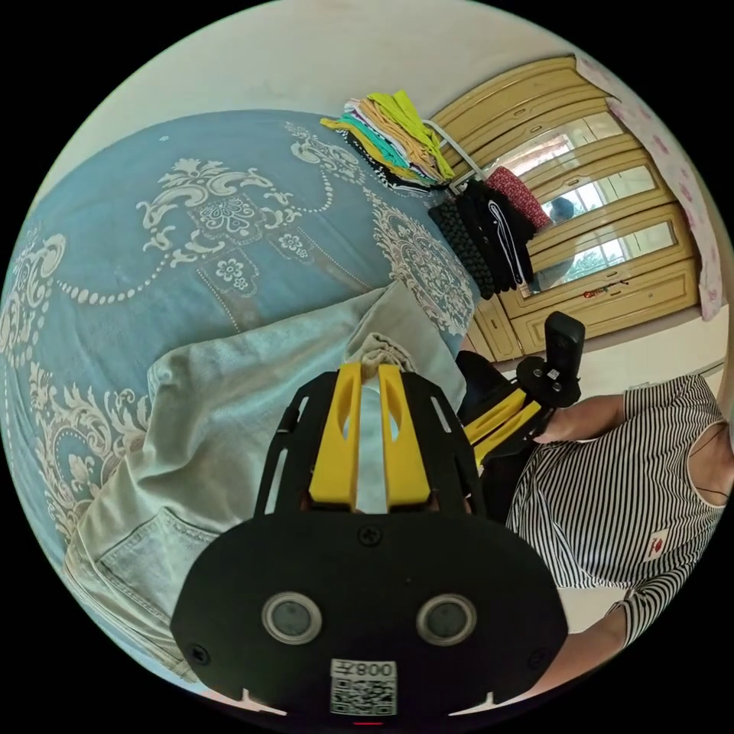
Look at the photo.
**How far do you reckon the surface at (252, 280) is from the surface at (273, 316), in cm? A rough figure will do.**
~9 cm

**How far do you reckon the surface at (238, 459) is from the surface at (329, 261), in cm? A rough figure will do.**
~46 cm

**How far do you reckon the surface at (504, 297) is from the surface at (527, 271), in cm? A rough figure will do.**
~118 cm

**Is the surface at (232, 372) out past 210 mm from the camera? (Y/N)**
Y

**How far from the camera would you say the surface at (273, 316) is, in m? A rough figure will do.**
~0.37 m

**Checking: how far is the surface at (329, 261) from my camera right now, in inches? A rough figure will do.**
~19 in

